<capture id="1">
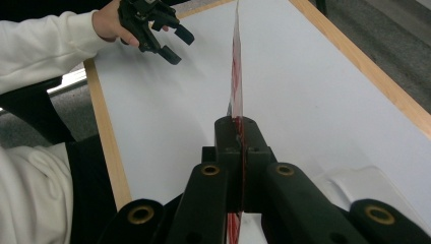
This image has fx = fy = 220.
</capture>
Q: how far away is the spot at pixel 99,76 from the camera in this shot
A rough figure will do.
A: 48 centimetres.
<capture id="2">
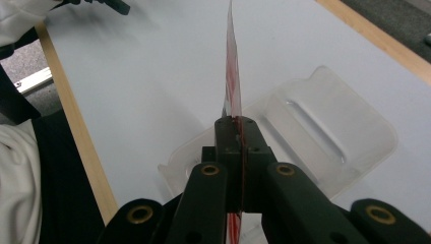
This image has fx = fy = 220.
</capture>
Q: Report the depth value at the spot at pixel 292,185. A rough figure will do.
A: 6 centimetres.
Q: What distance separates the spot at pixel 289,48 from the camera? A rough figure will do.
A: 41 centimetres.
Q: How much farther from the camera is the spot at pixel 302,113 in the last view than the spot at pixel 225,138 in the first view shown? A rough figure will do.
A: 26 centimetres.
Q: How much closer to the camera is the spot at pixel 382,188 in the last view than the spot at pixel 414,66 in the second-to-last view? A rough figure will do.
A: 93 centimetres.
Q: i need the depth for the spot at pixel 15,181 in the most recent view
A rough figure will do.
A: 37 centimetres.
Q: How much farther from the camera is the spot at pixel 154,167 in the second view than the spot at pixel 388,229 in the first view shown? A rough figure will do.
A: 29 centimetres.
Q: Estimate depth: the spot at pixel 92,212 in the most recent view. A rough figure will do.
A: 41 centimetres.
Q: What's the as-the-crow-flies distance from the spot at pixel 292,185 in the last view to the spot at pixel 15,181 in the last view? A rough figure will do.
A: 48 centimetres.
